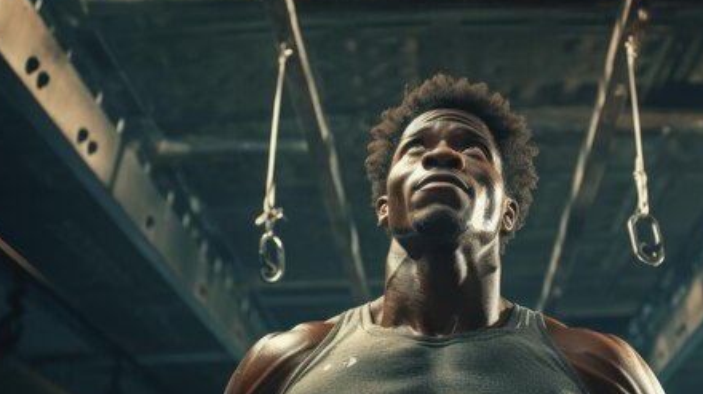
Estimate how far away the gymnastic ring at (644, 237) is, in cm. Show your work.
Endpoints: (640, 213), (652, 267)
Real span ≈ 18.6 cm
Apparent span = sqrt((652 - 640)^2 + (267 - 213)^2) = 55 px
Focal length ≈ 720 px
Distance = focal length * real span / apparent span = 720 * 18.6 / 55 = 243.5 cm
